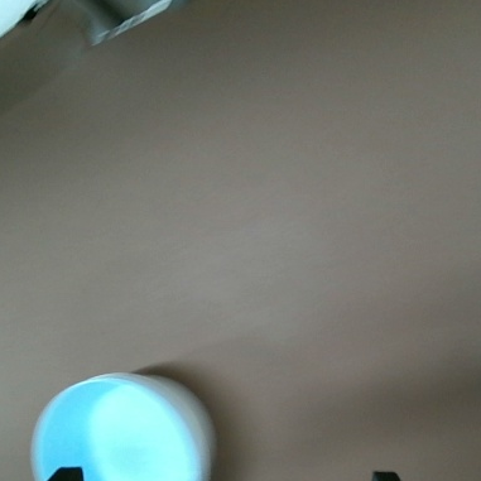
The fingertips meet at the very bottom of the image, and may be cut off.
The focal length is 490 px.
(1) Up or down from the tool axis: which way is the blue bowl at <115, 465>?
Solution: down
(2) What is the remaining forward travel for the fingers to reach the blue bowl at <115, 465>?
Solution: 7.8 inches
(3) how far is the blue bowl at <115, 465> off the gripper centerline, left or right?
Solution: left 4.0 inches
